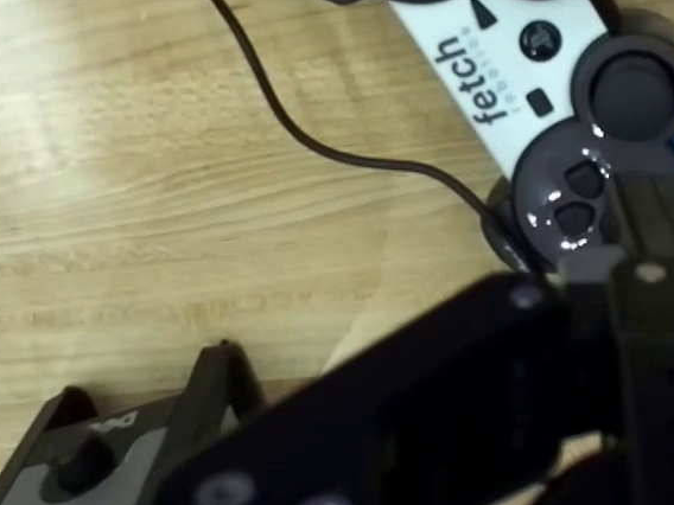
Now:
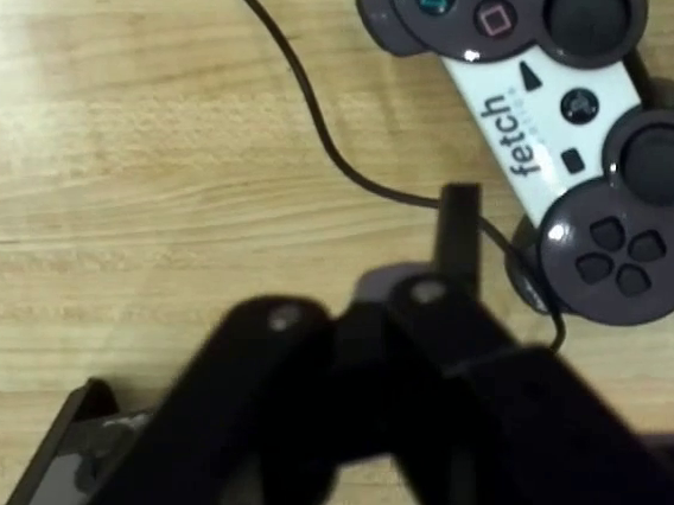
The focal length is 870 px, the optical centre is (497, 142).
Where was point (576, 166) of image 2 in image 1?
[543, 108]
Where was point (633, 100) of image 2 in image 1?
[598, 29]
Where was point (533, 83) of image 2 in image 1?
[487, 20]
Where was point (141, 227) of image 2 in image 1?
[103, 223]
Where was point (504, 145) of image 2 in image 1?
[464, 91]
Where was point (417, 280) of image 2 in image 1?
on the gripper
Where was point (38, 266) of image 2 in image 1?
[1, 272]
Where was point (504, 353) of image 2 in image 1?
on the gripper
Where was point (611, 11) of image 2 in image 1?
out of view
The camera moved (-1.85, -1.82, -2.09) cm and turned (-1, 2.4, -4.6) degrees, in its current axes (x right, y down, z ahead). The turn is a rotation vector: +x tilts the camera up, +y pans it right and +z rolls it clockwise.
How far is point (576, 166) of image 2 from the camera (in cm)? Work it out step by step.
In image 1: (543, 108)
Lens distortion: small
Without the rotation = (543, 108) rotated by (1, -2.4, 4.6) degrees = (510, 95)
Parallax in y = 95 - 166 = -71 px
Pixels from centre = 95 - 142 = -47 px
Depth = (focal length * move down - pixels from centre * move ahead) / parallax = (870 * (-1.82) - (-47) * (-2.09)) / (-71) = (-1583.4 - 98.23) / (-71) = -1681.63 / (-71) = 23.7 cm
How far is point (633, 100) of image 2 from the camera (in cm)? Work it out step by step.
In image 1: (598, 29)
Lens distortion: small
Without the rotation = (598, 29) rotated by (1, -2.4, 4.6) degrees = (571, 21)
Parallax in y = 21 - 100 = -79 px
Pixels from centre = 21 - 142 = -121 px
Depth = (focal length * move down - pixels from centre * move ahead) / parallax = (870 * (-1.82) - (-121) * (-2.09)) / (-79) = (-1583.4 - 252.89) / (-79) = -1836.29 / (-79) = 23.2 cm
